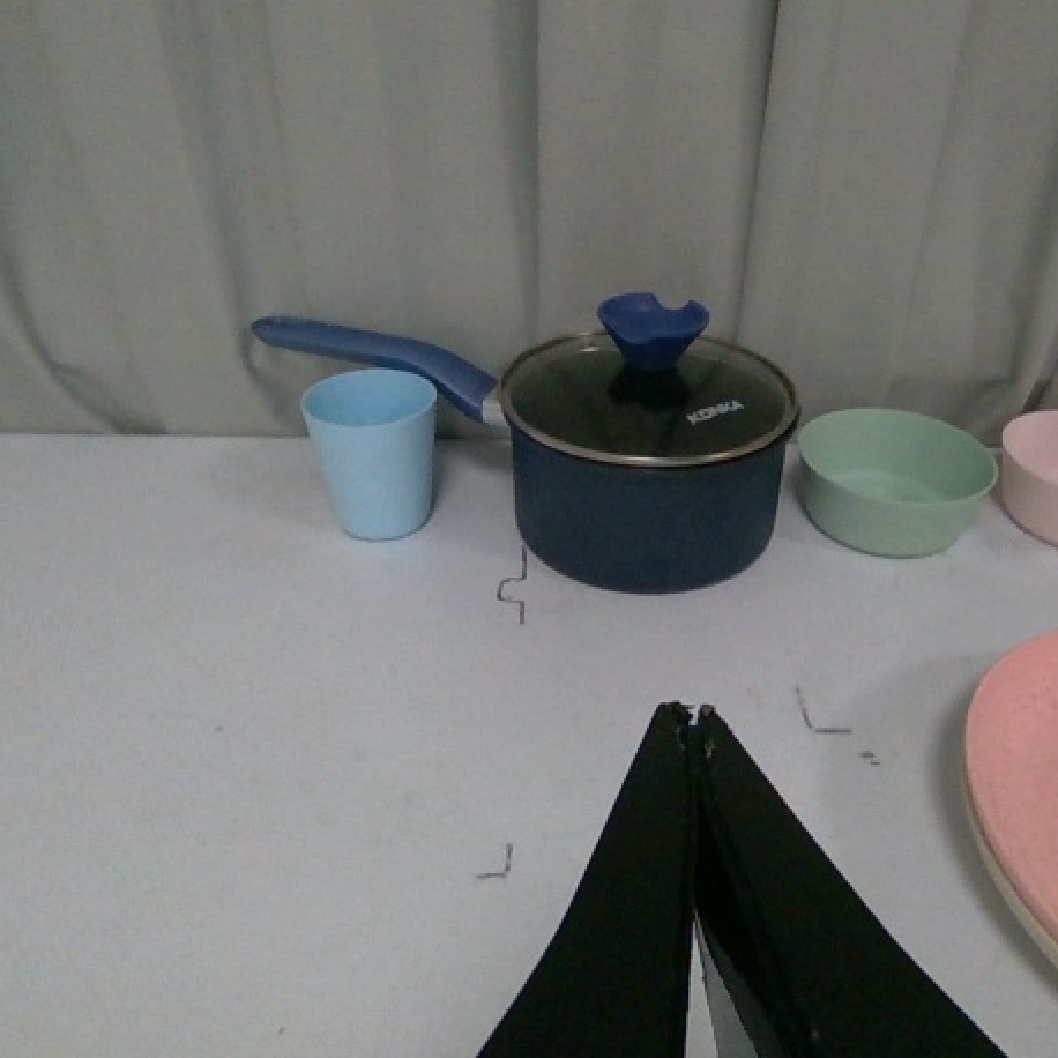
Width of the whole blue cup seen at (x=361, y=440) please. Report lengths in centimeters.
Answer:
6.6
Give me the longest visible dimension of the whole blue cup seen at (x=361, y=440). Report lengths in centimeters.
Answer:
10.4
What distance separates the pot seen at (x=647, y=389) from the camera in centimeters?
Answer:
51.9
